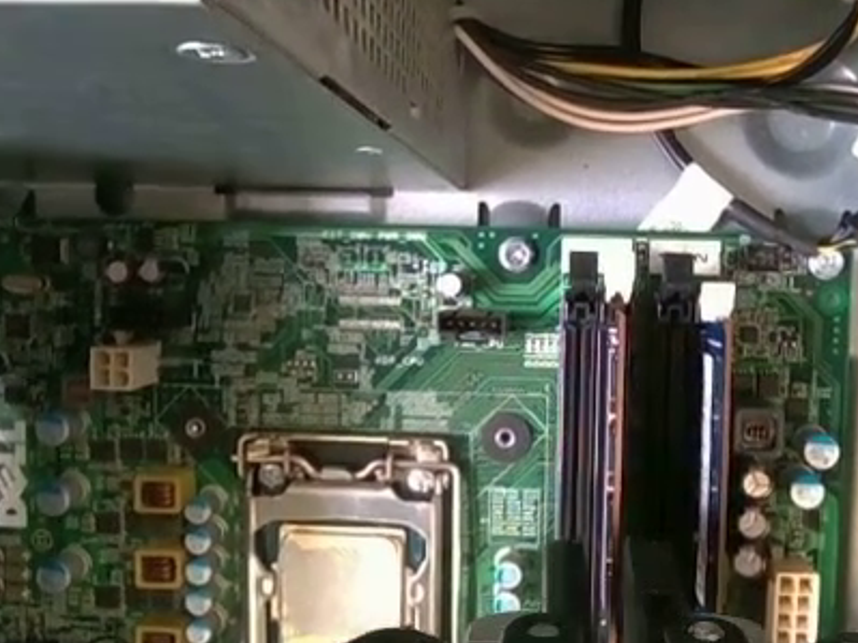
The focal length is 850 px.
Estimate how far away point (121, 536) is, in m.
0.207
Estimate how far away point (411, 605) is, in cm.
20.1
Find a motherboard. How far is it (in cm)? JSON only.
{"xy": [166, 459], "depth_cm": 20.5}
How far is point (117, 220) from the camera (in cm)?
20.3
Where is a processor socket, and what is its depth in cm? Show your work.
Position in the image: (353, 523)
Opposite edges: (249, 559), (458, 547)
Size in pixels = √((458 - 249)² + (559 - 547)²) = 209 px
Actual size ≈ 5.0 cm
Depth = focal length · actual size / size in pixels = 850 · 5.0 / 209 = 20.3 cm
